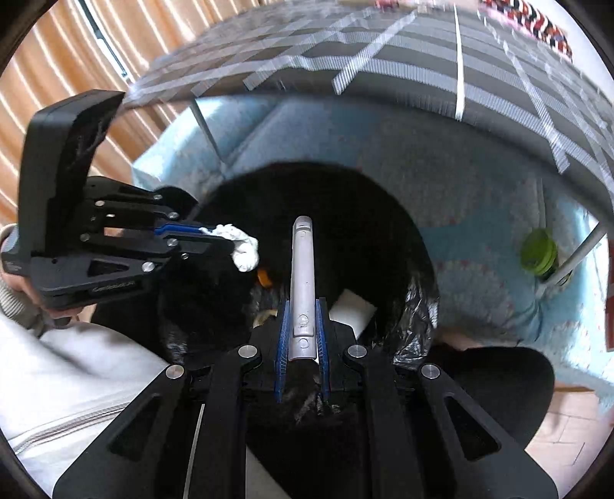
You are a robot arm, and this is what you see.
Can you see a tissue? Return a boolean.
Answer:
true
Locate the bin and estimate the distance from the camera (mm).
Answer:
column 418, row 250, 154 mm
